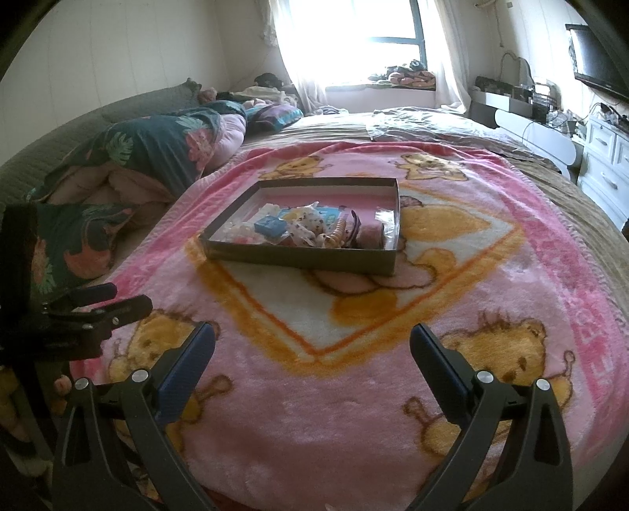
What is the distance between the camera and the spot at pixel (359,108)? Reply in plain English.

The spot at pixel (359,108) sits 239.0 centimetres from the camera.

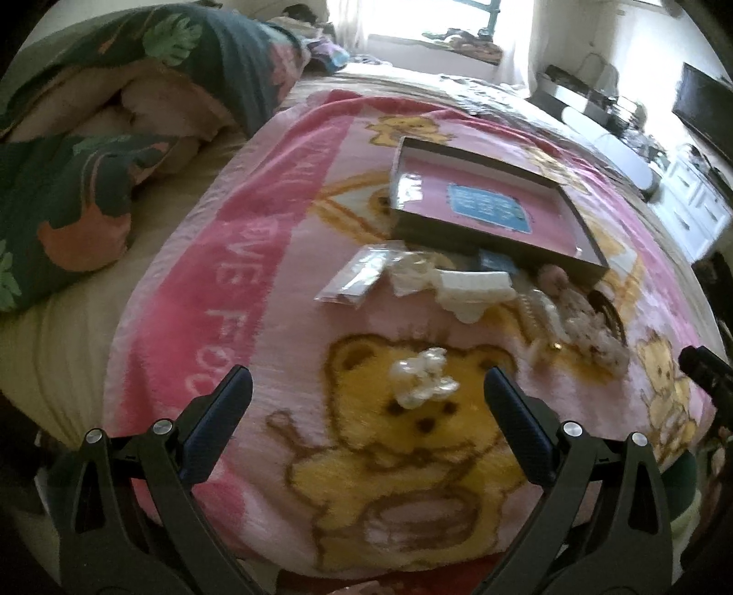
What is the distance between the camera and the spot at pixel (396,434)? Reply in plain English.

The spot at pixel (396,434) sits 17.3 centimetres from the camera.

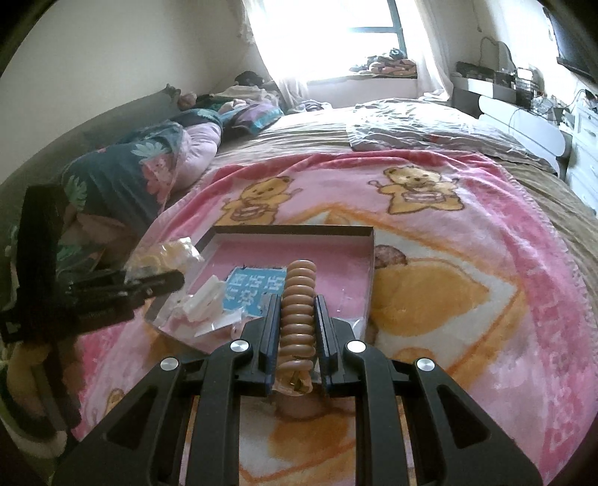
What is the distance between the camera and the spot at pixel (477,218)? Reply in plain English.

The spot at pixel (477,218) sits 32.1 centimetres from the camera.

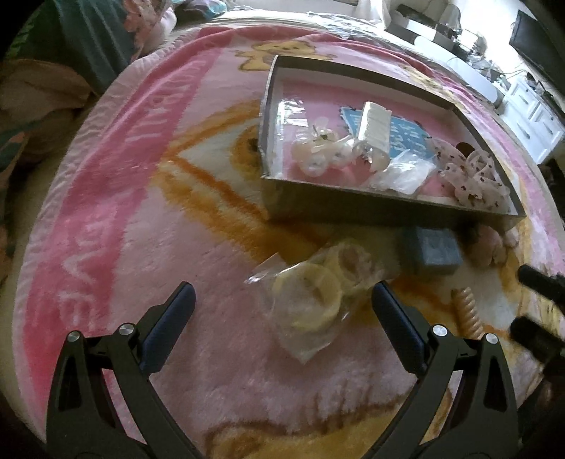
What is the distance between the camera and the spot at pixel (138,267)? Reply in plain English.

The spot at pixel (138,267) sits 11.7 centimetres from the camera.

